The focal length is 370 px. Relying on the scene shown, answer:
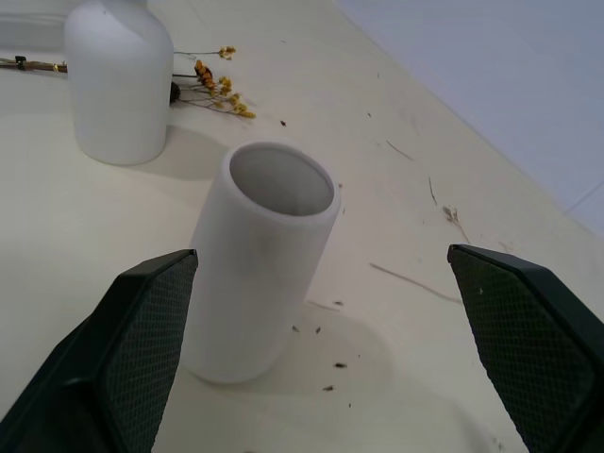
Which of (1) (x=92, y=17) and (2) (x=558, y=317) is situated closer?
(2) (x=558, y=317)

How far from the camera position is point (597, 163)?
1.700ft

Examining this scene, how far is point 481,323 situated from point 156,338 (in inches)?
2.86

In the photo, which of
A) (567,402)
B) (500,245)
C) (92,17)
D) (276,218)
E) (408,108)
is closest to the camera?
(567,402)

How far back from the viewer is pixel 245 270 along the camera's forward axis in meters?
0.16

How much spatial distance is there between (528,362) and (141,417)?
7.3 centimetres

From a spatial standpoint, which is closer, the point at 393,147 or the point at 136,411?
the point at 136,411

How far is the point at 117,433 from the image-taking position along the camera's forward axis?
6.0 centimetres

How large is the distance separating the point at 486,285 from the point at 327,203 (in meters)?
0.10

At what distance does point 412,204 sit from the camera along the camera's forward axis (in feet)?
1.35

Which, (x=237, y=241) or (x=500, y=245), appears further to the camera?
(x=500, y=245)

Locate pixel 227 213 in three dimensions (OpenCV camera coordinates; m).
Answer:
(-0.028, -0.005, 0.151)

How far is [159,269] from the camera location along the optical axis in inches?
3.12

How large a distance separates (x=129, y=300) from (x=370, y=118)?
50.6 centimetres

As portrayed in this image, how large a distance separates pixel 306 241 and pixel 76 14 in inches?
8.68

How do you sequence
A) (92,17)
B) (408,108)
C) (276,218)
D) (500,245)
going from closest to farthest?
1. (276,218)
2. (92,17)
3. (500,245)
4. (408,108)

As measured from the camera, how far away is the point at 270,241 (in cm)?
15.3

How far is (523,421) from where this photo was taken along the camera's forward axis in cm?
7.2

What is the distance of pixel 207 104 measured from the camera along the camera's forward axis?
0.39 m

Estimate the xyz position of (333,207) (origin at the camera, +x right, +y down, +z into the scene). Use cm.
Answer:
(1.7, -0.8, 17.0)

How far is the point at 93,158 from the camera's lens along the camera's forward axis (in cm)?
30.2

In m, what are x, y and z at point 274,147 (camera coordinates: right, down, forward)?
(-0.011, -0.038, 0.182)

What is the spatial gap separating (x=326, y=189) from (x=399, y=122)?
1.388 feet
